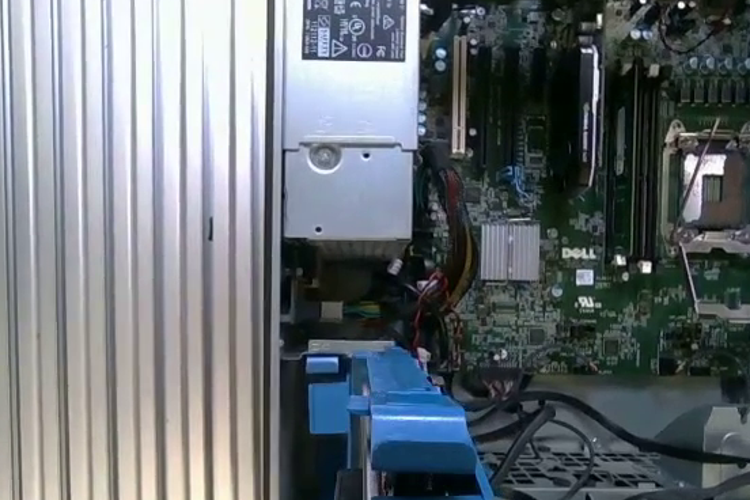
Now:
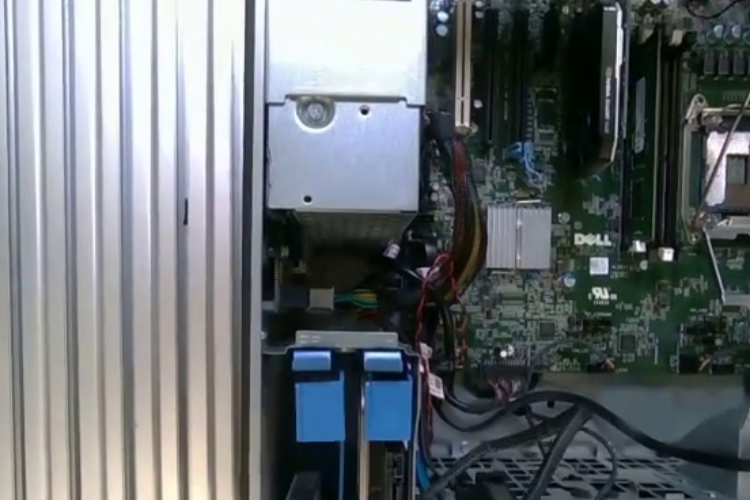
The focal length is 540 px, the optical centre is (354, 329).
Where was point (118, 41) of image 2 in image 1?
[151, 77]
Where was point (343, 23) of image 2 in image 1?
[347, 81]
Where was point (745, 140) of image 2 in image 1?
[719, 162]
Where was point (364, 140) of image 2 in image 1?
[366, 180]
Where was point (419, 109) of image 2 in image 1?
[412, 152]
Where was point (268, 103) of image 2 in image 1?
[285, 149]
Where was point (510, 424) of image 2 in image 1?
[502, 420]
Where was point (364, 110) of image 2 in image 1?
[366, 154]
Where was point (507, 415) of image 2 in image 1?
[499, 412]
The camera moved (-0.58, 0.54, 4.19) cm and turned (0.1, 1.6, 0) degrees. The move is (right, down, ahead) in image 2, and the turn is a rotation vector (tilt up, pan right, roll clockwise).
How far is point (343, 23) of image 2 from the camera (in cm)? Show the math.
In image 1: (347, 81)
Lens distortion: small
With the camera's turn undone = (347, 81) rotated by (-0.1, -1.6, 0) degrees = (332, 82)
Disparity in y = 82 − 23 = 59 px
Pixels from centre = 82 − 329 = -247 px
Depth = (focal length × move down − pixels from centre × move ahead) ÷ disparity = (540 × 0.54 − (-247) × 4.19) ÷ 59 = (291.6 − (-1034.93)) ÷ 59 = 1326.53 ÷ 59 = 22.5 cm
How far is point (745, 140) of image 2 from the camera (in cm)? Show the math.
In image 1: (719, 162)
Lens distortion: small
With the camera's turn undone = (719, 162) rotated by (-0.1, -1.6, 0) degrees = (697, 166)
Disparity in x = 697 − 745 = -48 px
Pixels from centre = 697 − 354 = 343 px
Depth = (focal length × move right − pixels from centre × move ahead) ÷ disparity = (540 × (-0.58) − 343 × 4.19) ÷ (-48) = (-313.2 − 1437.17) ÷ (-48) = -1750.37 ÷ (-48) = 36.5 cm
